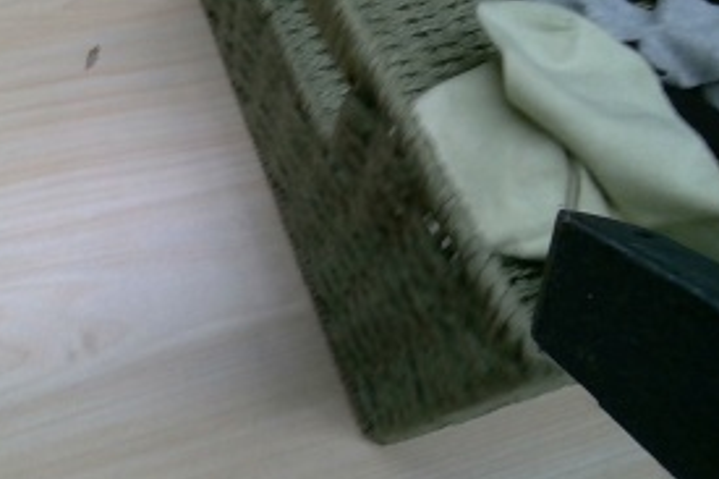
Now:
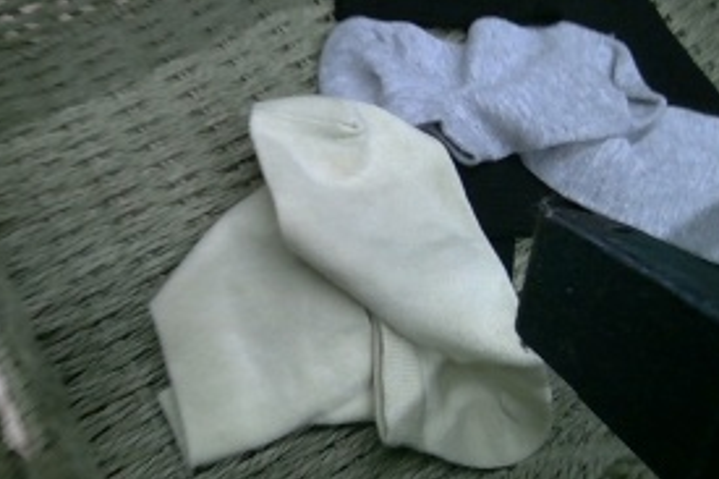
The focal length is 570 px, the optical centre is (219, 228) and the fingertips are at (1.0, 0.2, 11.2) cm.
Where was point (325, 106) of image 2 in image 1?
[542, 9]
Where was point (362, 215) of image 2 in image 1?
[573, 85]
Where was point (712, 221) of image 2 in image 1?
out of view
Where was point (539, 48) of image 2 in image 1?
out of view
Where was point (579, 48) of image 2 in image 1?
out of view
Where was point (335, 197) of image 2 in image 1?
[550, 71]
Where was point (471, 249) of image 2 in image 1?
[666, 123]
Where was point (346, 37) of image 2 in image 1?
out of view
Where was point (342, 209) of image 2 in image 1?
[555, 77]
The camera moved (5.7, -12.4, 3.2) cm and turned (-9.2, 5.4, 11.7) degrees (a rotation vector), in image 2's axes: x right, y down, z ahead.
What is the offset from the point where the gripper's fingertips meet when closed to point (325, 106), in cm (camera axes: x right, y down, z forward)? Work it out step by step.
Match in image 1: (542, 9)
Lens distortion: small
Corrected for the turn = (542, 9) rotated by (9.2, -5.4, -11.7) degrees = (437, -151)
Disparity in y = -151 - 106 = -257 px
Pixels from centre = -151 - 228 = -379 px
Depth = (focal length * move down - pixels from centre * move ahead) / disparity = (570 * (-12.4) - (-379) * 3.2) / (-257) = (-7068 - (-1212.8)) / (-257) = -5855.2 / (-257) = 22.8 cm
Right of the camera = (x - centre x) * depth / focal length = (325 - 219) * 22.8 / 570 = 4.2 cm
Down from the camera = (y - centre y) * depth / focal length = (106 - 228) * 22.8 / 570 = -4.9 cm
Offset = (right, down, depth) - fingertips = (4.2, -4.9, 22.8) - (1.0, 0.2, 11.2) = (3.2, -5.1, 11.6) cm
Between the fingers? no
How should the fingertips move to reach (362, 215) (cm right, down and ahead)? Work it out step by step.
Match in image 1: (573, 85)
Lens distortion: small
Corrected for the turn = (573, 85) rotated by (9.2, -5.4, -11.7) degrees = (477, -73)
Disparity in y = -73 - 215 = -288 px
Pixels from centre = -73 - 228 = -301 px
Depth = (focal length * move down - pixels from centre * move ahead) / disparity = (570 * (-12.4) - (-301) * 3.2) / (-288) = (-7068 - (-963.2)) / (-288) = -6104.8 / (-288) = 21.2 cm
Right of the camera = (x - centre x) * depth / focal length = (362 - 219) * 21.2 / 570 = 5.3 cm
Down from the camera = (y - centre y) * depth / focal length = (215 - 228) * 21.2 / 570 = -0.5 cm
Offset = (right, down, depth) - fingertips = (5.3, -0.5, 21.2) - (1.0, 0.2, 11.2) = (4.3, -0.7, 10.0) cm
Between the fingers? no
